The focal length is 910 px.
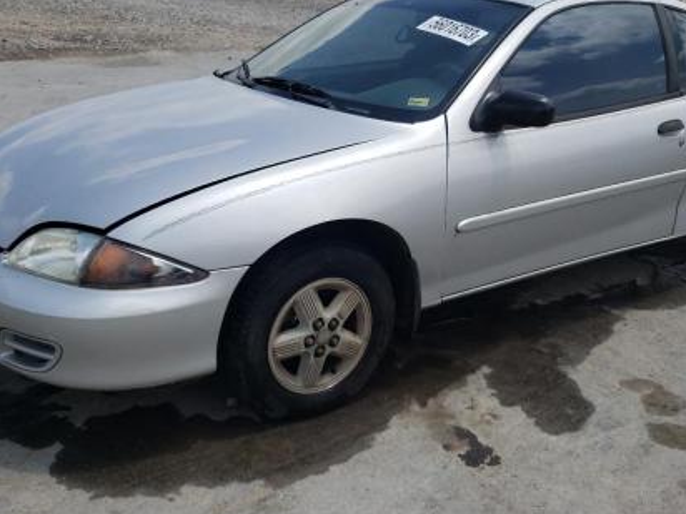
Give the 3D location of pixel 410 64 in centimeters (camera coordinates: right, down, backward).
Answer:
(29, -82, -386)

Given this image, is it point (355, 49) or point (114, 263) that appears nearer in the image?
point (114, 263)

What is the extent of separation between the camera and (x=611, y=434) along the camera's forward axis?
3391 millimetres

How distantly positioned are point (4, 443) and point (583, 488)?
199cm

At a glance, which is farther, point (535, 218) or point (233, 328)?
point (535, 218)

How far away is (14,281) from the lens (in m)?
3.03

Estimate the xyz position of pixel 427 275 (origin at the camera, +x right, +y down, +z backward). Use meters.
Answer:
(0.33, 0.07, -3.57)

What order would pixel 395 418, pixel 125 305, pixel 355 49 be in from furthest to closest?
pixel 355 49
pixel 395 418
pixel 125 305

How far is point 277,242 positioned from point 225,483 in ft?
2.66

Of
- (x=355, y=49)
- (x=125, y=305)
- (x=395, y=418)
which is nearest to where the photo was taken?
(x=125, y=305)

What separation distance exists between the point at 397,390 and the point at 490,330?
0.76 metres

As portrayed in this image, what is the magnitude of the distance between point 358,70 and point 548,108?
2.89 feet

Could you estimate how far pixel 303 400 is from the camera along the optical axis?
3.35 m

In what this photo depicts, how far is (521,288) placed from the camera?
4.77 meters

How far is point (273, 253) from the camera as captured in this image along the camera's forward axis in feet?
10.3

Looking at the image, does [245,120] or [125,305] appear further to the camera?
[245,120]

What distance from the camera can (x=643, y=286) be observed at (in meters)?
4.82

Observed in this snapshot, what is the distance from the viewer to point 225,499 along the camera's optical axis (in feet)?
9.66

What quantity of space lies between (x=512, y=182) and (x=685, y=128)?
1.17 metres

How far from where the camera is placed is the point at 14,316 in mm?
2980

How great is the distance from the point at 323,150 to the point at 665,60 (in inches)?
79.2

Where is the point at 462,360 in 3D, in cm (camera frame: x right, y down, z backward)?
(51, 44, -394)

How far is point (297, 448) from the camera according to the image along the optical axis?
324 cm
